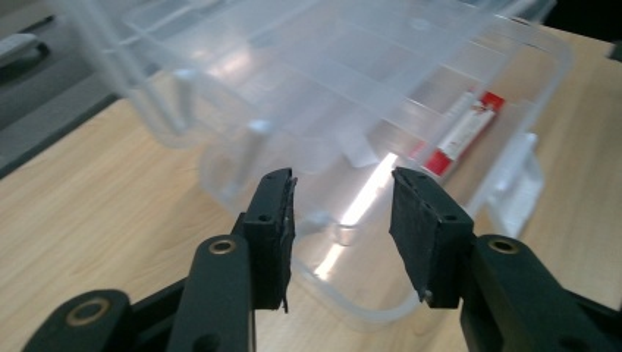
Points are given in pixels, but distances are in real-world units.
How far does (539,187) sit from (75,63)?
6.285 feet

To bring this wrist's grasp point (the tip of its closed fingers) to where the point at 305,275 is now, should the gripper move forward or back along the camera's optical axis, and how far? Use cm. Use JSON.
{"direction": "forward", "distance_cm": 18.1}

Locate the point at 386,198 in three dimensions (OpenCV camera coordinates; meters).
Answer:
(0.078, 0.023, 0.331)

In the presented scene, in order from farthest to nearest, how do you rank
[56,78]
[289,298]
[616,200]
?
1. [56,78]
2. [616,200]
3. [289,298]

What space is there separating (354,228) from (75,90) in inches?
63.57

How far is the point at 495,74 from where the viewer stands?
0.42 meters

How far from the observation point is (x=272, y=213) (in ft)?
0.25

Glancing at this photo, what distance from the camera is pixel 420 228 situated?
84mm

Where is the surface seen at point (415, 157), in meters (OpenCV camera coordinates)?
(0.117, -0.021, 0.356)

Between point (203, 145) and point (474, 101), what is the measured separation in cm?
33.1

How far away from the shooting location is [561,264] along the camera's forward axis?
0.926 feet

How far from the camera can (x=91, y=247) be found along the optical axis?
1.064ft

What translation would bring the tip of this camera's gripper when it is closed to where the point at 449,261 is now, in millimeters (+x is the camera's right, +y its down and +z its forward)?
(23, 13, -38)

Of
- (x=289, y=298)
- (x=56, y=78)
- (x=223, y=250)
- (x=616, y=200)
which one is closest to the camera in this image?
(x=223, y=250)

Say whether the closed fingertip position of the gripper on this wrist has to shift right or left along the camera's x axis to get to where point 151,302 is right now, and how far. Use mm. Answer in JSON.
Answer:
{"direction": "left", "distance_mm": 42}

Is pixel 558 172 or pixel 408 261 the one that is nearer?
pixel 408 261

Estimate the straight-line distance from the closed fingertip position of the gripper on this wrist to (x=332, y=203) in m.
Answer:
0.22

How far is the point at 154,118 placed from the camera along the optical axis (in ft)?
1.33

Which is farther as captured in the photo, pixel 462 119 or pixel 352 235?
pixel 462 119

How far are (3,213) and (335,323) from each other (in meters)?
0.39

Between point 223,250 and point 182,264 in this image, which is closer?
point 223,250

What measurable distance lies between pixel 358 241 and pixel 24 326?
314 millimetres

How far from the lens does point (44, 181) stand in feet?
1.24

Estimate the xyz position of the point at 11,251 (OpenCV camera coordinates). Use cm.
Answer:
(-31.2, 7.8, 32.9)

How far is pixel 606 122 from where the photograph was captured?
0.36 m

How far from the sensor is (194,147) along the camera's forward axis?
0.39 m

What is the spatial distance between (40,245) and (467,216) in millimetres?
414
